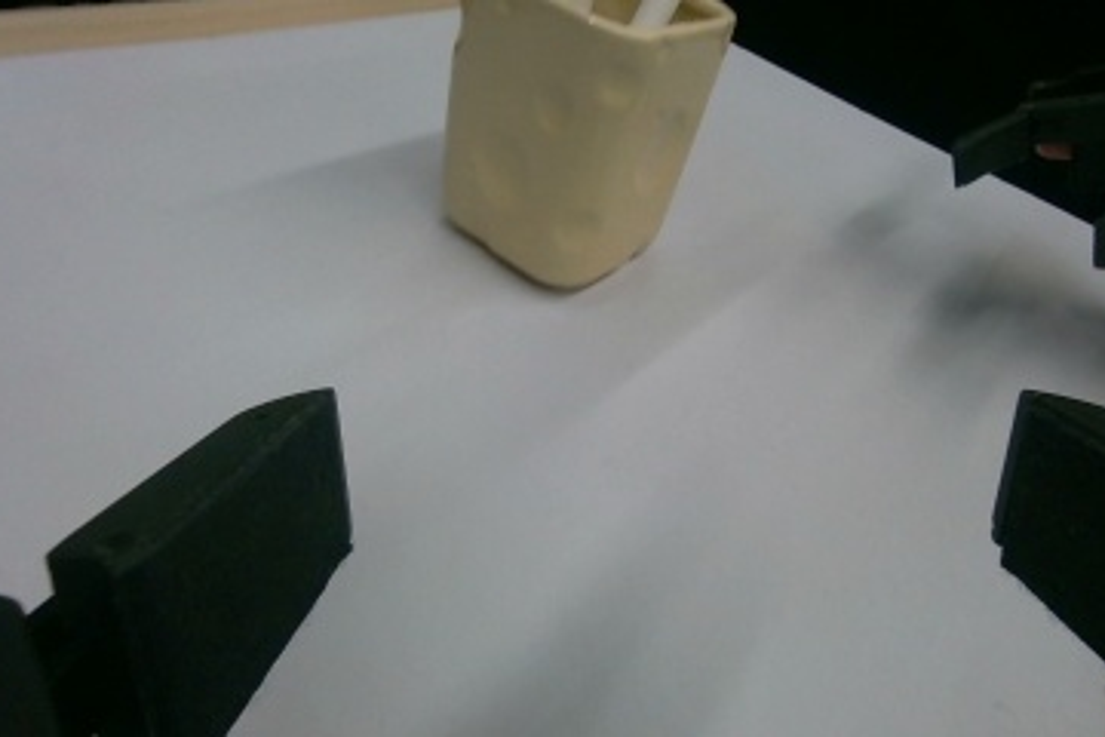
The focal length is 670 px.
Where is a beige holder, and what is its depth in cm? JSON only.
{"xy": [581, 87], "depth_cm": 21.7}
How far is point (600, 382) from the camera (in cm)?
25.5
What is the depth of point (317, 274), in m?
0.255
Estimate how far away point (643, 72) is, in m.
0.215
